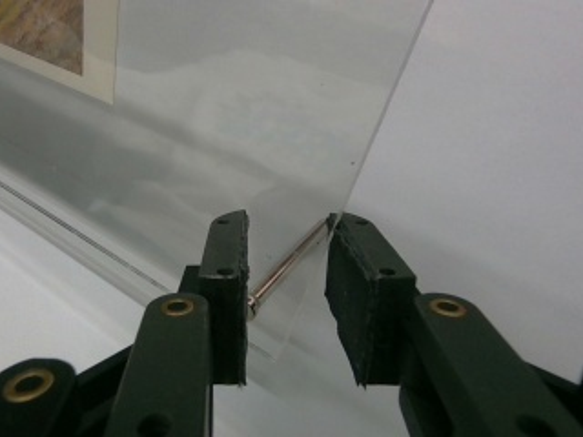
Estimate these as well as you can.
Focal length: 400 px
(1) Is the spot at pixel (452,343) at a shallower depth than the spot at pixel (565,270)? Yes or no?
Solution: yes
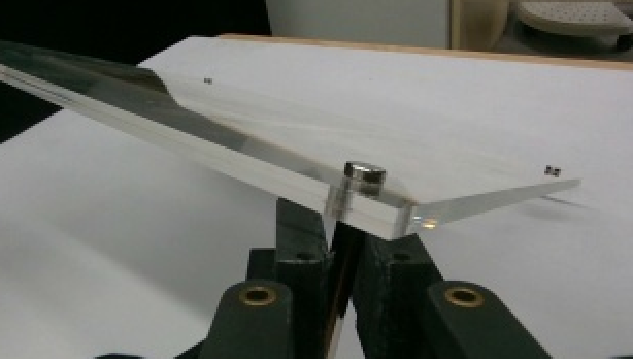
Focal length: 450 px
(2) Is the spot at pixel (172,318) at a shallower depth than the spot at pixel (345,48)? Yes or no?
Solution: yes
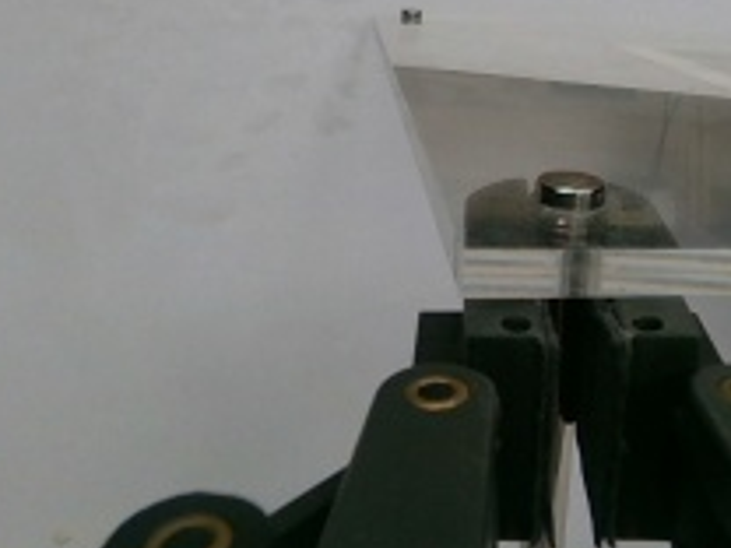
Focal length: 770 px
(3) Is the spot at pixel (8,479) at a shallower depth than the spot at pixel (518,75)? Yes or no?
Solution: yes
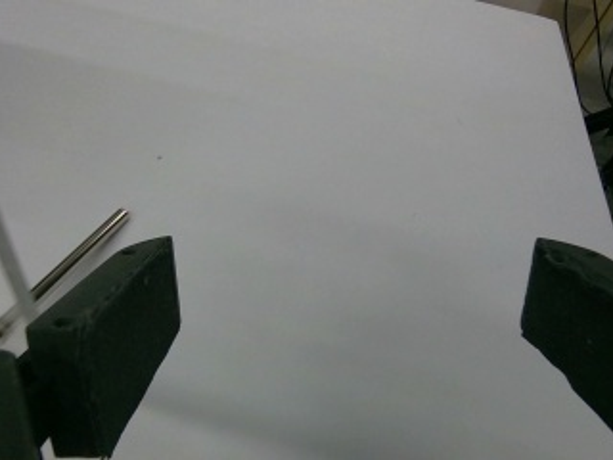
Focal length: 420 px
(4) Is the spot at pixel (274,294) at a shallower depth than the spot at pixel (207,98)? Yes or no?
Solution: yes
